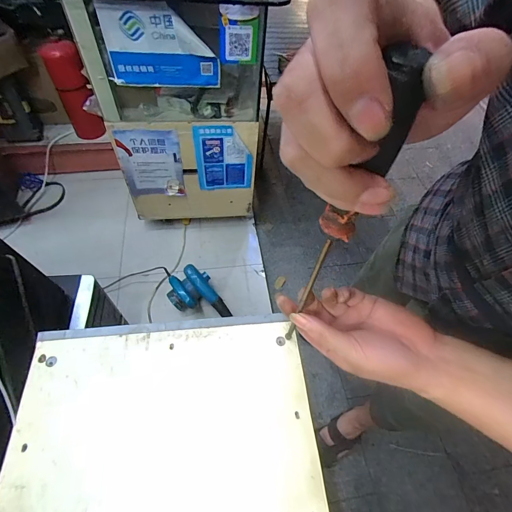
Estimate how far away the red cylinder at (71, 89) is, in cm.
133.7
